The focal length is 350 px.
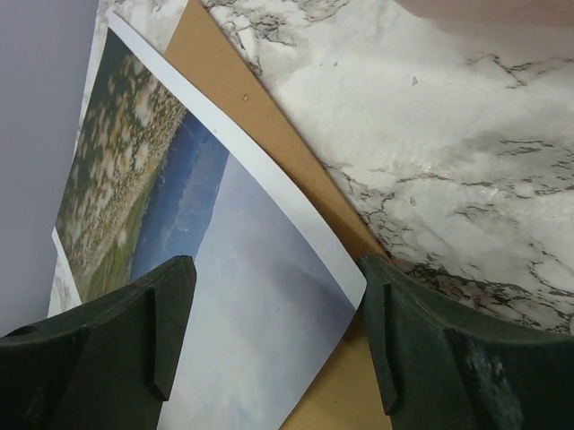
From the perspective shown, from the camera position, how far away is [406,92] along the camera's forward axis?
0.150 m

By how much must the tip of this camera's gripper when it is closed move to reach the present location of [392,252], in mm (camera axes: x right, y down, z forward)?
(51, -4, 3)

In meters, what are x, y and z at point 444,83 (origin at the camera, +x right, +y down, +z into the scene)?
(0.062, -0.053, 0.139)

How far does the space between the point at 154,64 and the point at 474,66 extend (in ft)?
0.837

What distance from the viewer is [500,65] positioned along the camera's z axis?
0.413 ft

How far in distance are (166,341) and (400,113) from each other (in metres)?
0.128

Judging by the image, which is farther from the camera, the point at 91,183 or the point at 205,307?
the point at 91,183

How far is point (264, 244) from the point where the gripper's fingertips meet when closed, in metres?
0.054

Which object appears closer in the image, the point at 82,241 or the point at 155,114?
the point at 155,114

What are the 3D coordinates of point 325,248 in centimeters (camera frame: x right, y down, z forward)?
(1.8, 1.6, 17.4)

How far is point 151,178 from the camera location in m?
0.292

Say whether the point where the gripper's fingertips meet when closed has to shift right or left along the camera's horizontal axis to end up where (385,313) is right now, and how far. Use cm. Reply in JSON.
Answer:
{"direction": "right", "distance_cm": 3.6}

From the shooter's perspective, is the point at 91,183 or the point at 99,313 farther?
the point at 91,183

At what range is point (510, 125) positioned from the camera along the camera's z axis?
4.85 inches

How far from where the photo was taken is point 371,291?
129 mm

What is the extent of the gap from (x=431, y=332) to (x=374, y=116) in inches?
4.36

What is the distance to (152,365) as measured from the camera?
104 millimetres

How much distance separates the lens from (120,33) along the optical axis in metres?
0.347

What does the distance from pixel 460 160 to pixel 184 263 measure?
11.3 cm

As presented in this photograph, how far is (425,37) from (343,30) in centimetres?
4.4

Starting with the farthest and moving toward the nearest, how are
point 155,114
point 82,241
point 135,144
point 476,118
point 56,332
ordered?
point 82,241
point 135,144
point 155,114
point 476,118
point 56,332

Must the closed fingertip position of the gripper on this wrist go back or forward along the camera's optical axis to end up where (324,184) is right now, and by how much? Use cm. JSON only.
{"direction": "forward", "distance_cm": 2.6}

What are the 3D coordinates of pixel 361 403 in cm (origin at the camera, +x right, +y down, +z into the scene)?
(3.3, 8.5, 15.8)

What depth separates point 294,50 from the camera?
19.3 cm

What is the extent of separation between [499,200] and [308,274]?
0.303 ft

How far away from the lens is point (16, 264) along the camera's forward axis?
495 mm

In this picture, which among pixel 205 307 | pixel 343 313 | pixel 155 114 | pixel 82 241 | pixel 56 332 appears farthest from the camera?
pixel 82 241
